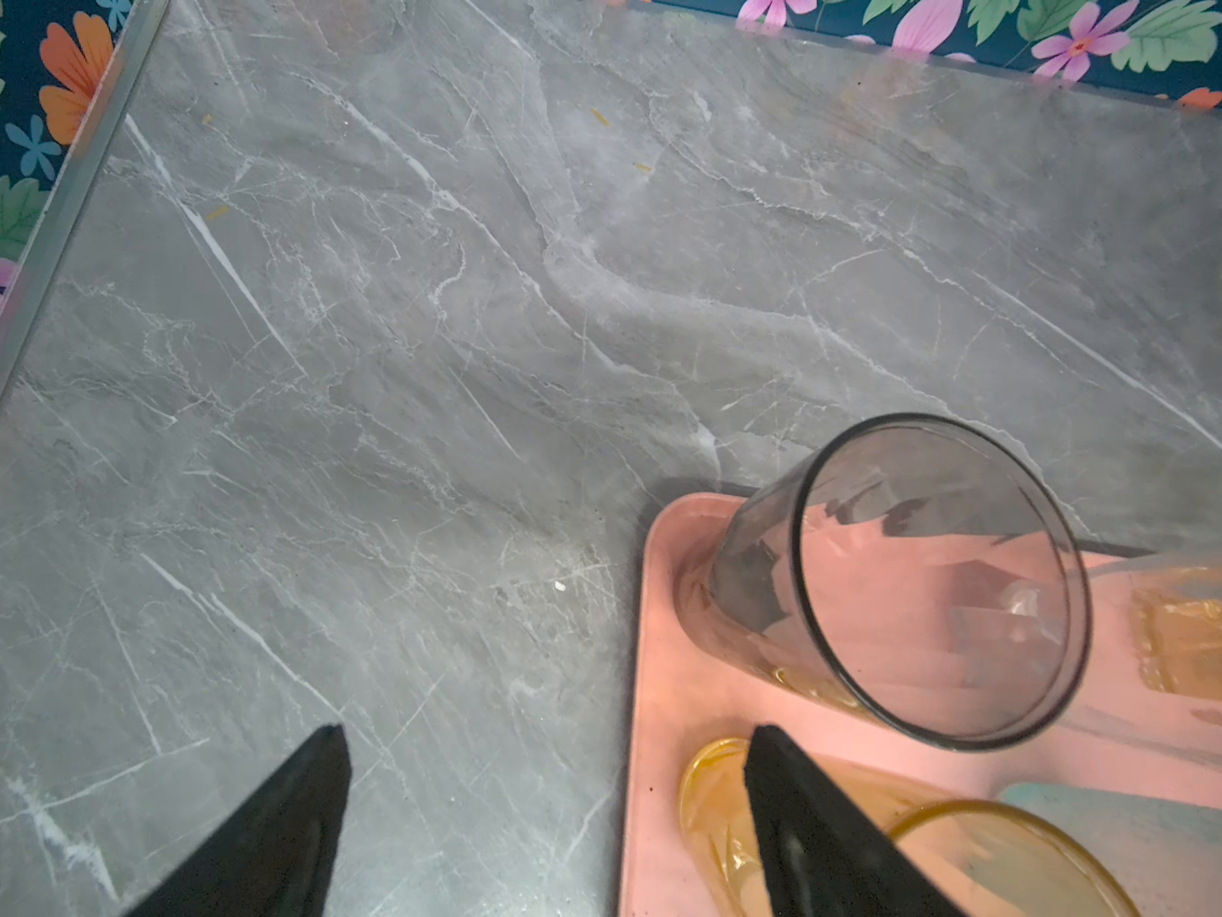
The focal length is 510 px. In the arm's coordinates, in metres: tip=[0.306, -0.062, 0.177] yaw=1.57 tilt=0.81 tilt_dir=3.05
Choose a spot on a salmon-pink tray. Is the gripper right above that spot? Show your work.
Salmon-pink tray: pixel (697, 701)
Spot straight below the gripper: (519, 696)
Gap right in the picture ≈ 0.089 m
Gap up in the picture ≈ -0.003 m
Picture right, in the arm's axes = (cos(yaw), sin(yaw)) = (cos(1.57), sin(1.57)) = (0.001, 1.000)
Picture up, in the arm's axes = (-sin(yaw), cos(yaw)) = (-1.000, 0.001)
Move = gap right * picture right + gap up * picture up = 0.089 * (0.001, 1.000) + (-0.003) * (-1.000, 0.001) = (0.003, 0.089) m
Goal = tip + move = (0.306, -0.062) + (0.003, 0.089) = (0.309, 0.027) m
Length of the move = sqrt(0.003^2 + 0.089^2) = 0.089 m
Lined up (within 0.02 m)? 0.089 >= 0.02, so no
